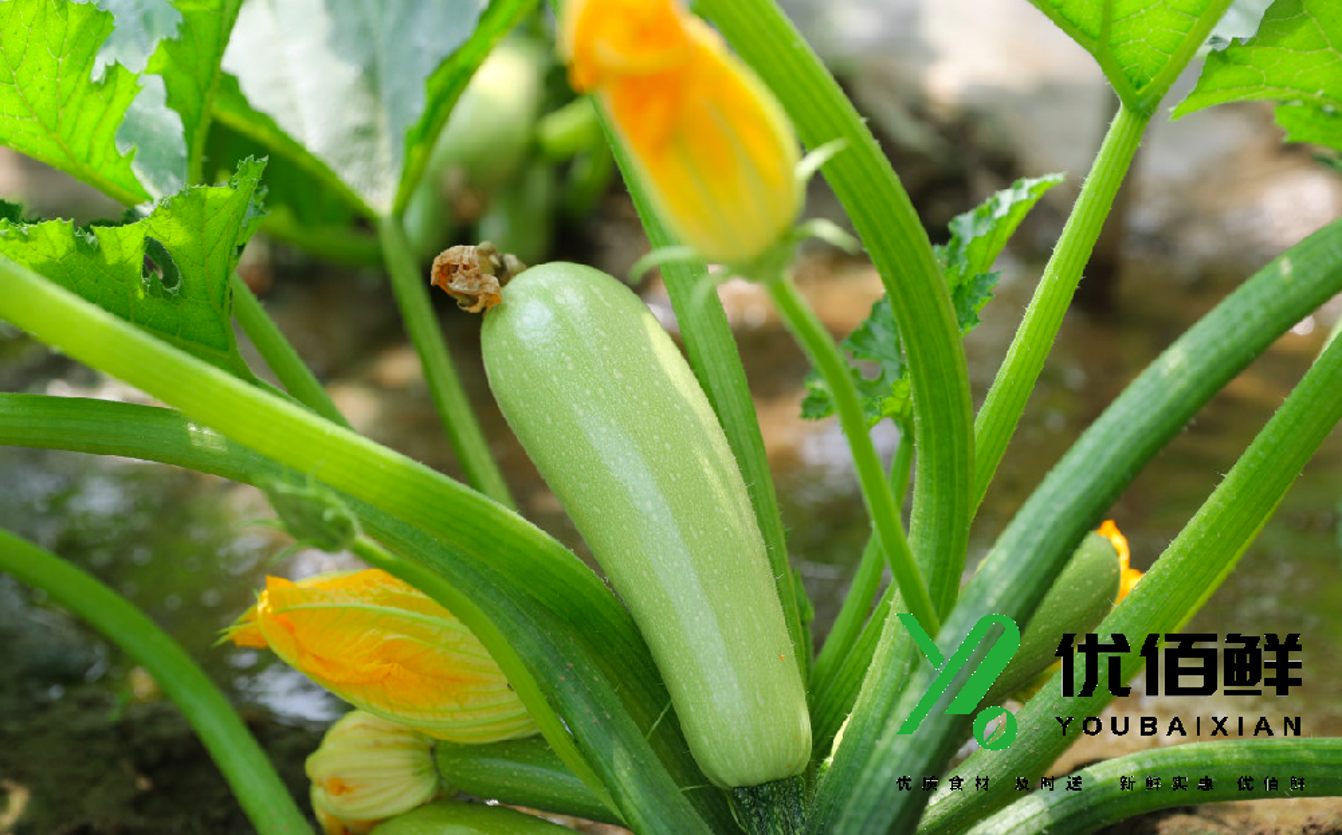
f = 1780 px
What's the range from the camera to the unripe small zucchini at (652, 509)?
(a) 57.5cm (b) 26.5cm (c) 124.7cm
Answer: a
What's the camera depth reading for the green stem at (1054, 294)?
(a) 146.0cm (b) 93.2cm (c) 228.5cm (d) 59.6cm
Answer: d
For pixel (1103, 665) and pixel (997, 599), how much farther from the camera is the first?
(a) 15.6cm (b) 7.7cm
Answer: b
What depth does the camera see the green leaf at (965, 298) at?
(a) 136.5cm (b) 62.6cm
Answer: b
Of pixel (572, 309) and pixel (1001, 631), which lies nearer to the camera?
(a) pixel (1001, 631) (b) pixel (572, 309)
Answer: a
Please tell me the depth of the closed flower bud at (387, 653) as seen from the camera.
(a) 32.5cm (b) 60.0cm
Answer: b
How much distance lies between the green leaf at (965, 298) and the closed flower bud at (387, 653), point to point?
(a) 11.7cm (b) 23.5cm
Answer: b
